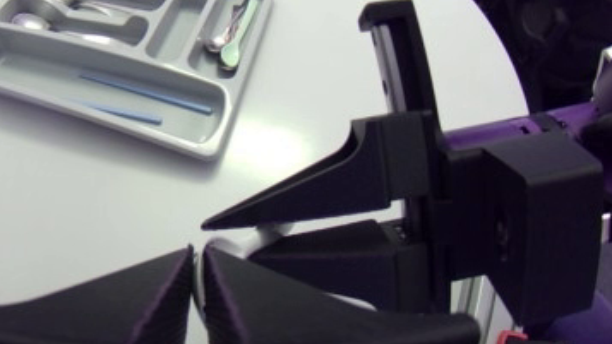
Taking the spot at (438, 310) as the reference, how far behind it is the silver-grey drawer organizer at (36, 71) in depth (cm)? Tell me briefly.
That's about 25 cm.

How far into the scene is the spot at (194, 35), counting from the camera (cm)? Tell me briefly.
The depth is 41 cm.

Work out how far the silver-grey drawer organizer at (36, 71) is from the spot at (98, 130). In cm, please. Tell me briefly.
14 cm

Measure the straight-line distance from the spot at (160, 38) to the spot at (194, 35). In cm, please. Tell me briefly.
Roughly 5 cm.

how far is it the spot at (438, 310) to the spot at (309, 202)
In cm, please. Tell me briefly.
Roughly 7 cm in a straight line.

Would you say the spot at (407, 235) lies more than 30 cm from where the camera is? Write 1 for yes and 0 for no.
0

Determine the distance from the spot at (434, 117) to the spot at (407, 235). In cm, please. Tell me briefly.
Looks like 5 cm.

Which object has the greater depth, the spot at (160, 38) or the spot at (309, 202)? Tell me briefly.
The spot at (160, 38) lies farther out.

